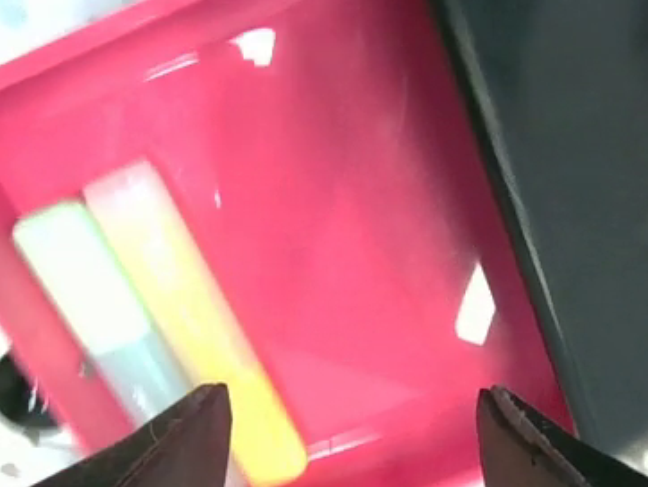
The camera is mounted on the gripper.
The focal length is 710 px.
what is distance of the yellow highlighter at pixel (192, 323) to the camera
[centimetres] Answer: 22.3
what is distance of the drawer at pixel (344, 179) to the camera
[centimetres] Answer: 22.1
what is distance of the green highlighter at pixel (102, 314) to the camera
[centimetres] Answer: 21.8
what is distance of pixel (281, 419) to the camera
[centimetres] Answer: 23.6
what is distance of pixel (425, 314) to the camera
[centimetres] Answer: 23.5
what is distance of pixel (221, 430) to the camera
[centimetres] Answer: 13.5
